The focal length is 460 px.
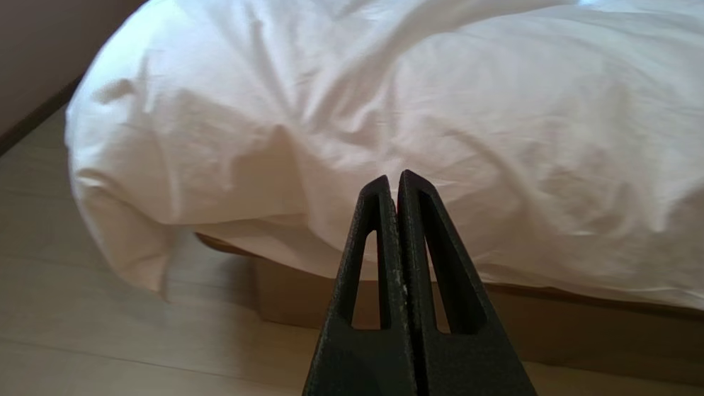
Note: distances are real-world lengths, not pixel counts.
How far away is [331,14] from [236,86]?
0.17m

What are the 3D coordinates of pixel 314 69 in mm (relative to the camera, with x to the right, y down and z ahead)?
(-44, -147, 536)

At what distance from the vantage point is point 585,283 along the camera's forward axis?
0.58m

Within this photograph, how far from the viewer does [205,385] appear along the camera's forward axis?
0.85 meters

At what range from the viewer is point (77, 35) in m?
1.57

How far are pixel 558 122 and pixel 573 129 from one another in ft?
0.06

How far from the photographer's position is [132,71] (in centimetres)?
56.9

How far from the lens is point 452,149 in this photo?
509mm

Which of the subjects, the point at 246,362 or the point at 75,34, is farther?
the point at 75,34

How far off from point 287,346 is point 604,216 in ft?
2.08

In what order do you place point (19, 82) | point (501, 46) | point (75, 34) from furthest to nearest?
point (75, 34)
point (19, 82)
point (501, 46)

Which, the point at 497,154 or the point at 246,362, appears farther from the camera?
the point at 246,362

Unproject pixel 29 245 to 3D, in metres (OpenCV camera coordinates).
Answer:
(-0.742, 0.109, 1.067)

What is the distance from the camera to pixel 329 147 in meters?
0.52

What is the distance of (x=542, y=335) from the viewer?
864 millimetres

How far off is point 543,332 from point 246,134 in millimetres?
665

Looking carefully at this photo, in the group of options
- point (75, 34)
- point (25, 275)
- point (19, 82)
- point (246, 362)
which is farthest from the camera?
point (75, 34)

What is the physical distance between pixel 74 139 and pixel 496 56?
0.54 metres

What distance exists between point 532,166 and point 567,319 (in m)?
0.44

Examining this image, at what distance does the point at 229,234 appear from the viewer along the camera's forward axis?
2.218 ft

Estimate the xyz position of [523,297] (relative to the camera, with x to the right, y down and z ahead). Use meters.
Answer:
(0.292, 0.171, 0.793)

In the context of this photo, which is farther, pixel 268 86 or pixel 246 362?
pixel 246 362

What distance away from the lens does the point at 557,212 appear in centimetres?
52.0
